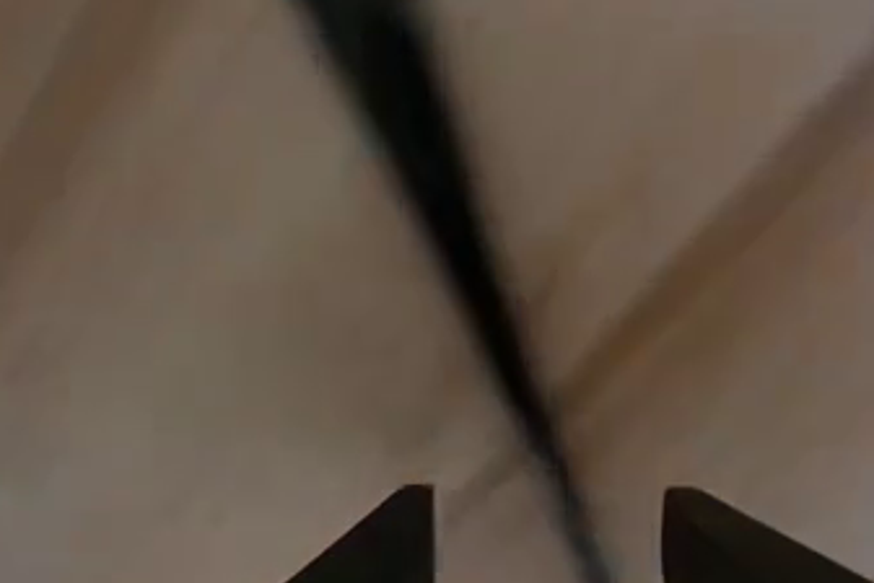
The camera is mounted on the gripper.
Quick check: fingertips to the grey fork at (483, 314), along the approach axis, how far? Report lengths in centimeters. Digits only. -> 1.7
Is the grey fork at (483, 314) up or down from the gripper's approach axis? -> up
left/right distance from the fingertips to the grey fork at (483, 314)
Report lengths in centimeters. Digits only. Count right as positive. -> -1.1
